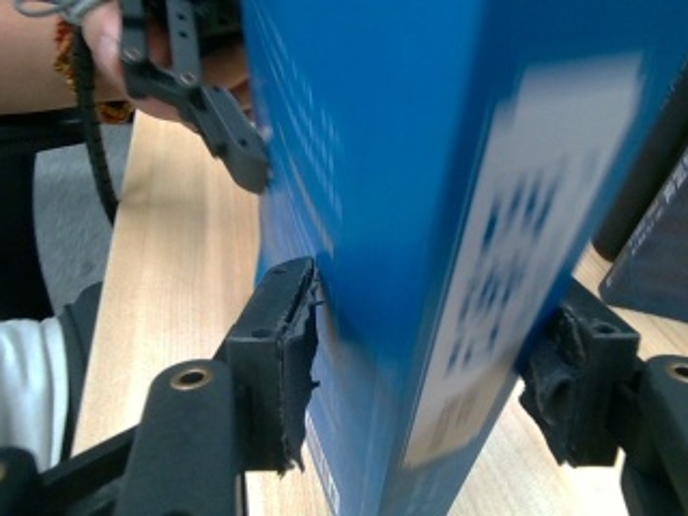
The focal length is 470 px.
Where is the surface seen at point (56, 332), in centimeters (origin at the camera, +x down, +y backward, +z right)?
(5.4, -35.1, -20.9)

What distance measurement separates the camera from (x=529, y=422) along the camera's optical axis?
234mm

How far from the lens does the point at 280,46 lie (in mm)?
129

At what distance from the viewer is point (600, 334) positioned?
0.07 metres

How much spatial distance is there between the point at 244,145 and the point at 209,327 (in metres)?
0.13

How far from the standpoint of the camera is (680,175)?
0.23 metres

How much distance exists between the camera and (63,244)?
1255mm

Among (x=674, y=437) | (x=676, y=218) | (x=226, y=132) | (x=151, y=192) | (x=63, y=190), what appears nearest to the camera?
(x=674, y=437)

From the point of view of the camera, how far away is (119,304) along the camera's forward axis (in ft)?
0.94

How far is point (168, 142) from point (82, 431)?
0.26 meters

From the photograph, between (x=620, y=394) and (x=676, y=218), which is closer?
(x=620, y=394)

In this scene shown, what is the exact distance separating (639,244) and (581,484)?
0.445 ft

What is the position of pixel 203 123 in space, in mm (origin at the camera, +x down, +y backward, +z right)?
(-54, -191, -56)

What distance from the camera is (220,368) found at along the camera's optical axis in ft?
0.23

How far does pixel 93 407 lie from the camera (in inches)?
9.45

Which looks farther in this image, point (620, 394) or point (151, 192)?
point (151, 192)

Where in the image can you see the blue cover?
(435,162)
